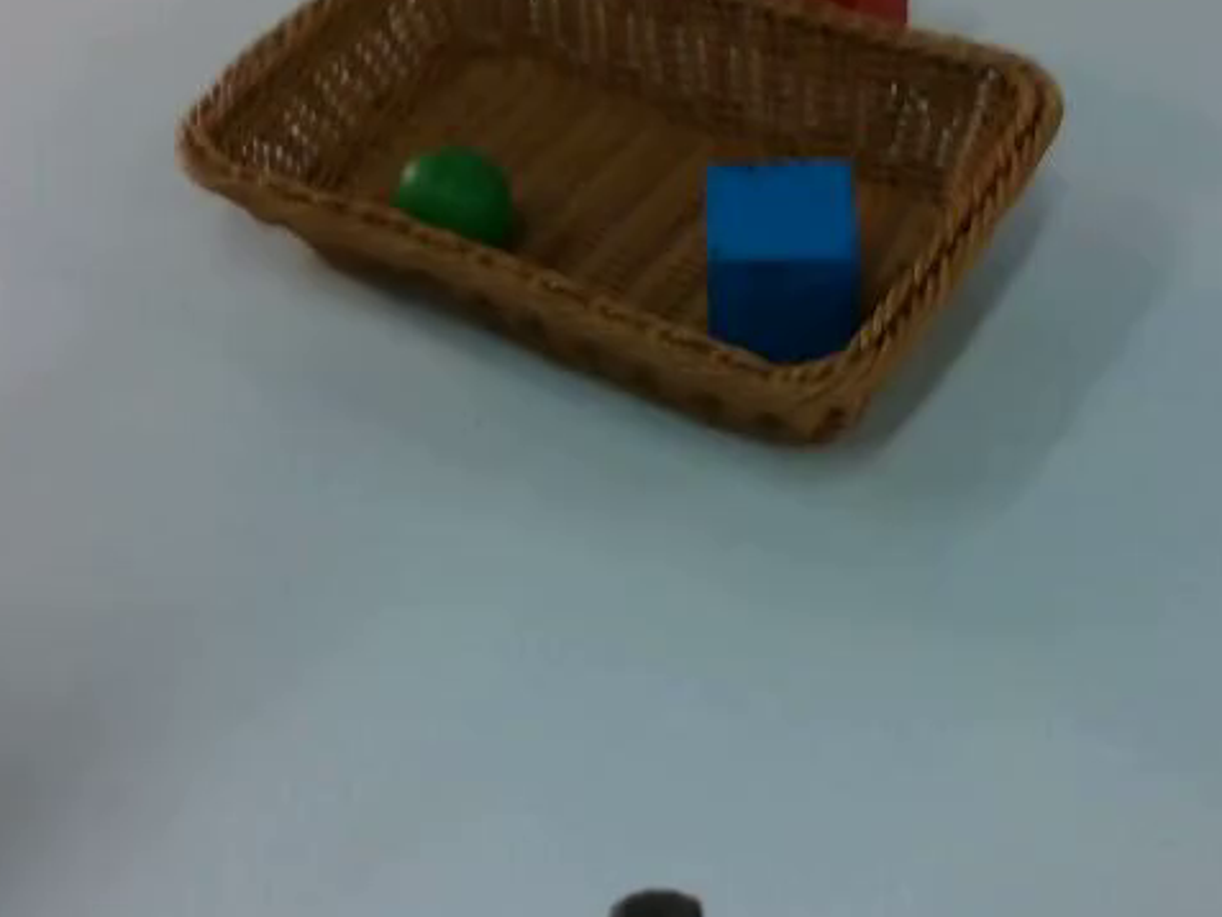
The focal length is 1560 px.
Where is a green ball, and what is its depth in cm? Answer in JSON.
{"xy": [454, 190], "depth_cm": 56.3}
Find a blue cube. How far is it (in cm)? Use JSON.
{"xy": [782, 257], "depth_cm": 50.9}
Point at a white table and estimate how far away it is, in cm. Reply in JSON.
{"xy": [1118, 692], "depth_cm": 46.5}
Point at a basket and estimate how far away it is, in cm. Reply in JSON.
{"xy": [790, 398], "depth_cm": 47.6}
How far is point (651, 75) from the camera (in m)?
0.64
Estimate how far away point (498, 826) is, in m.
0.45
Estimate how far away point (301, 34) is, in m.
0.62
